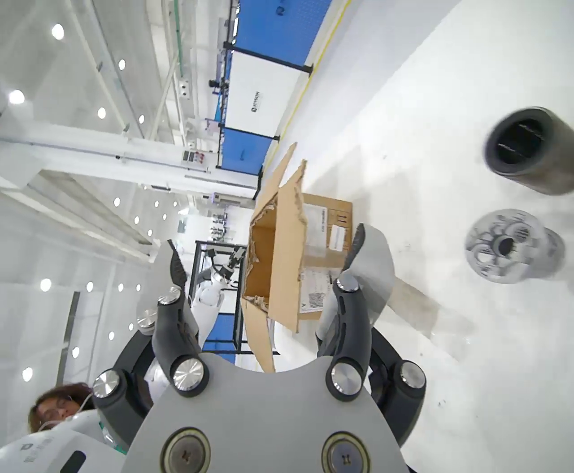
Q1. What distance is the surface at x=288, y=65 from the camera at?
A1. 2.78 m

Q2. So how far away from us is the surface at x=33, y=242 in this picture?
A2. 3.18 m

Q3. What is the distance between the surface at x=33, y=242 and the surface at x=415, y=330, measured point to point?
A3. 4.89 m

Q4. Tell which is farther away: the surface at x=271, y=62 or the surface at x=415, y=330.
A4. the surface at x=271, y=62

Q5. How far does the camera sit from the surface at x=416, y=238?
A5. 0.29 m

Q6. How far would I have to move to get from the surface at x=474, y=431 to the surface at x=416, y=238 in a straight line?
A6. 0.22 m

Q7. Which of the surface at x=474, y=431 and the surface at x=307, y=43 is the camera farther from?
A7. the surface at x=307, y=43

